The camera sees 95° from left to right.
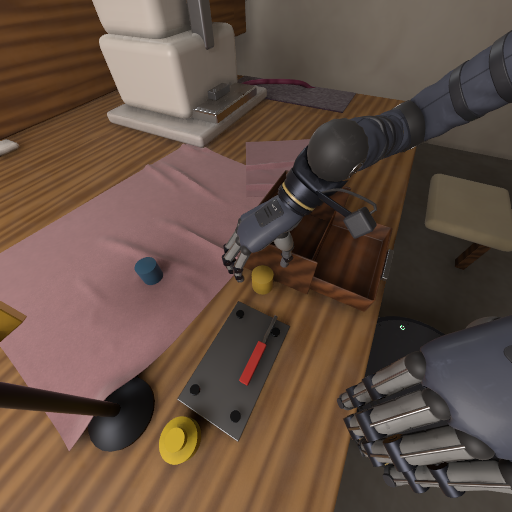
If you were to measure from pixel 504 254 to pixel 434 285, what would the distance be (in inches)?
23.15

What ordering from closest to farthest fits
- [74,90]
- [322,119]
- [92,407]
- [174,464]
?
[92,407], [174,464], [322,119], [74,90]

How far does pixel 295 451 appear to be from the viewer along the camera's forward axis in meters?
0.380

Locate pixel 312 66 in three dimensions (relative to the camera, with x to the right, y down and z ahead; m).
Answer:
(0.565, -1.895, 2.320)

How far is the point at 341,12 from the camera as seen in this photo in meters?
1.960

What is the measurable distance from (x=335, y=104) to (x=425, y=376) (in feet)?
4.471

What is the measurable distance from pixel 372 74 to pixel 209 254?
8.424 feet

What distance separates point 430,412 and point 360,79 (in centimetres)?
287.9

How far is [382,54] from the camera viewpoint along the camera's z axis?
2025mm

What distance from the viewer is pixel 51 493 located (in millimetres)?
356

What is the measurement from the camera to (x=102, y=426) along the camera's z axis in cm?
38.1

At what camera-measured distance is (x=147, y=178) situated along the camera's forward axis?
840 mm

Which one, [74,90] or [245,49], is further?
[245,49]

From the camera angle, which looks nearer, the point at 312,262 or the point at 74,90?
the point at 312,262

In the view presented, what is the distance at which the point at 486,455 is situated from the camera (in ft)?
0.396

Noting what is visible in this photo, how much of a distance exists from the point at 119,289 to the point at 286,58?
284.7 cm

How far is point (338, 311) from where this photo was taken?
523mm

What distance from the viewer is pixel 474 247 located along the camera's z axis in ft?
4.312

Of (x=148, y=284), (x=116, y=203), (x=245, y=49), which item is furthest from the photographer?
(x=245, y=49)

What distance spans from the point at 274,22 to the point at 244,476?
3175 mm

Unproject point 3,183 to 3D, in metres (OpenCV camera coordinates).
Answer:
(-0.914, -0.263, 0.840)

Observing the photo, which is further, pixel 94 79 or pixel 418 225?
pixel 418 225

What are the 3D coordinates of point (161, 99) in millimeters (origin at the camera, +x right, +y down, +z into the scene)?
(-395, -653, 969)
